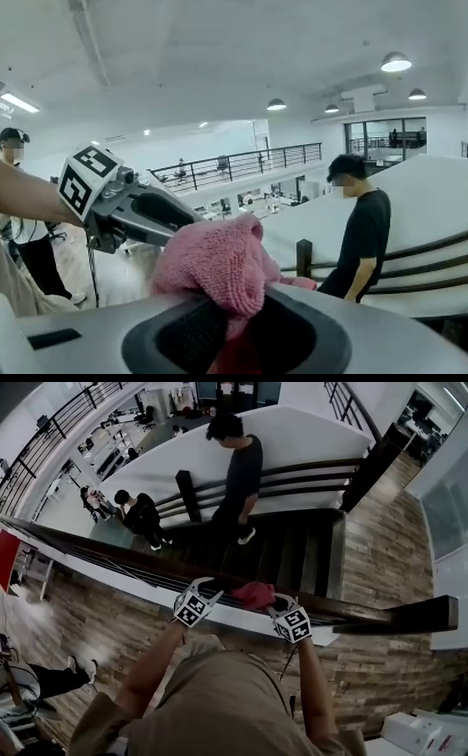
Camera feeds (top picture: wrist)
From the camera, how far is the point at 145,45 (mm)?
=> It's 2830 millimeters away.
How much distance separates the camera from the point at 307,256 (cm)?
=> I'd estimate 207.6 centimeters.
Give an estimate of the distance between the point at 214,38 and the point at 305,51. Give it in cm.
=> Roughly 241.0 centimeters in a straight line.
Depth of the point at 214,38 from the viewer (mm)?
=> 3130 millimeters.
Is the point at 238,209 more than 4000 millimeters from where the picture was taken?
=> Yep
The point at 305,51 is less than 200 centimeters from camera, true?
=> Nope
